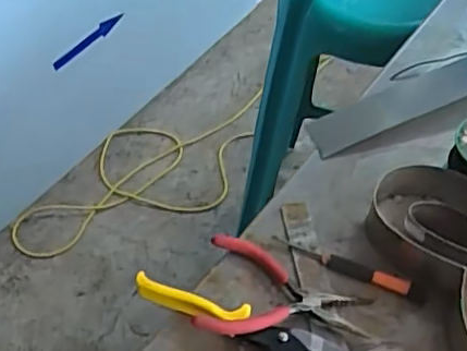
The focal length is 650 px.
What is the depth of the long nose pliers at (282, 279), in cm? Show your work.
Opposite edges: (212, 236), (370, 336)
True size across the line of sight ≈ 16.2 cm
Size in the image = sqrt((370 - 212)^2 + (336 - 236)^2) = 187 px
Depth = focal length * true size / size in the image = 650 * 16.2 / 187 = 56.3 cm
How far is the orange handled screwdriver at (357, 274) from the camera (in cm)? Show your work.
Opposite edges: (273, 238), (425, 296)
True size across the line of sight ≈ 14.7 cm
Size in the image = sqrt((425 - 273)^2 + (296 - 238)^2) = 163 px
Depth = focal length * true size / size in the image = 650 * 14.7 / 163 = 58.6 cm
